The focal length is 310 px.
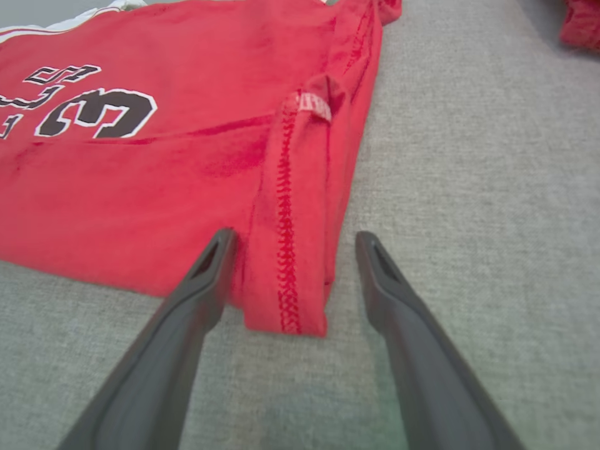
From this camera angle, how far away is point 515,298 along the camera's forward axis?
9.7cm

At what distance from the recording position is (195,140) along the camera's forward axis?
143 millimetres

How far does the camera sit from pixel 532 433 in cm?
8.0

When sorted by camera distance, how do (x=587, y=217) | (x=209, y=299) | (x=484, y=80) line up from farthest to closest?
1. (x=484, y=80)
2. (x=587, y=217)
3. (x=209, y=299)

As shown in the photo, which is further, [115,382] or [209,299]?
[209,299]

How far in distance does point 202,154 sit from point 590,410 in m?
0.163

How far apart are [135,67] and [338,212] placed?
0.615 feet

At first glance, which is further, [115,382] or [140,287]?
[140,287]

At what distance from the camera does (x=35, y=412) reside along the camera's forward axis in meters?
0.101

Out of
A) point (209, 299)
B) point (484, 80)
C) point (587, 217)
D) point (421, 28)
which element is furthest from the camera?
point (421, 28)

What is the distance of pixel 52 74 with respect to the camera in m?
0.220

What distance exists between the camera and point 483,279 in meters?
0.102

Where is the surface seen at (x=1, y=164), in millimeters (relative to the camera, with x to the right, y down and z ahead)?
(-164, -33, 159)

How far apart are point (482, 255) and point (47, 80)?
11.82 inches

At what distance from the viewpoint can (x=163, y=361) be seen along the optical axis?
0.207ft

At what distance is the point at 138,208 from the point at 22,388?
0.256 feet

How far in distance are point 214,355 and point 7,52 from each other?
366mm

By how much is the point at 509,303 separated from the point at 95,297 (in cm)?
14.8

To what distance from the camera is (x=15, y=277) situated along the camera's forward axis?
12.8 cm

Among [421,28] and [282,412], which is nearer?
[282,412]

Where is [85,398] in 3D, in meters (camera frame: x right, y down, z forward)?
(-0.073, 0.059, 0.100)

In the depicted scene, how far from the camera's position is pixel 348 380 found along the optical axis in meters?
0.092

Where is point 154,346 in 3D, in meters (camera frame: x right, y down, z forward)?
(-0.032, 0.026, 0.066)
